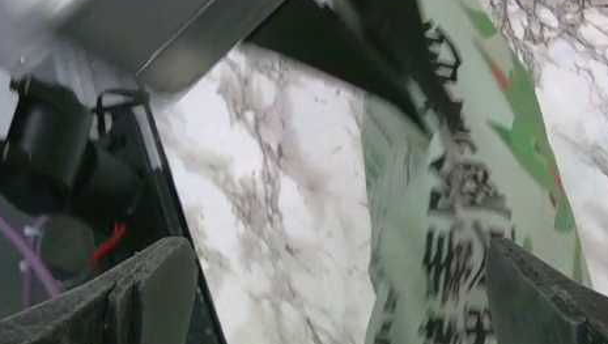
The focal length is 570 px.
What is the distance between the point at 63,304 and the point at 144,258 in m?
0.028

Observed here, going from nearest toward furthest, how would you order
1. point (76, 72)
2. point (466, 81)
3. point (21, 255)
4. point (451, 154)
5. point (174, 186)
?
point (451, 154)
point (466, 81)
point (174, 186)
point (21, 255)
point (76, 72)

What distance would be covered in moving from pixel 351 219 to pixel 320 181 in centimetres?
4.4

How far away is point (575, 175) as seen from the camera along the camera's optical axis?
1.184 ft

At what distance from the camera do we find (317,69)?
16.3 cm

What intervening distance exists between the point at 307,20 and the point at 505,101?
0.133m

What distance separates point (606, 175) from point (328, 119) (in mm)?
217

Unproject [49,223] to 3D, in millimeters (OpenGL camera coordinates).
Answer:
(-245, -50, -574)

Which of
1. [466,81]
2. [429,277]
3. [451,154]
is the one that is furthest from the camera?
[466,81]

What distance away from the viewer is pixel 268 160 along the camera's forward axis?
1.589ft

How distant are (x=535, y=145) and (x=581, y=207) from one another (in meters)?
0.130

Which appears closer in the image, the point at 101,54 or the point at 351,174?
the point at 101,54

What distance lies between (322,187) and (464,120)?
0.792 feet

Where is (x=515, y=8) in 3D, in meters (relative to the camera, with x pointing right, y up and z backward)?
(0.167, 0.128, -0.432)

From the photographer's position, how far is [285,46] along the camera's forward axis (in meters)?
0.145

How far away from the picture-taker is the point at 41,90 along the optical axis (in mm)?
430

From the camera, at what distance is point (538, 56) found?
1.335ft

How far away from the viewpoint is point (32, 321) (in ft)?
0.313

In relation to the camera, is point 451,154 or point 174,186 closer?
point 451,154

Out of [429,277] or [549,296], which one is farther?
[429,277]

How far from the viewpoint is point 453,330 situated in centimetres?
16.9

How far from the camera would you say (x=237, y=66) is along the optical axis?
0.546 metres

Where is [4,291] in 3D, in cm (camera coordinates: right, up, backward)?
(-28.2, -11.3, -56.4)
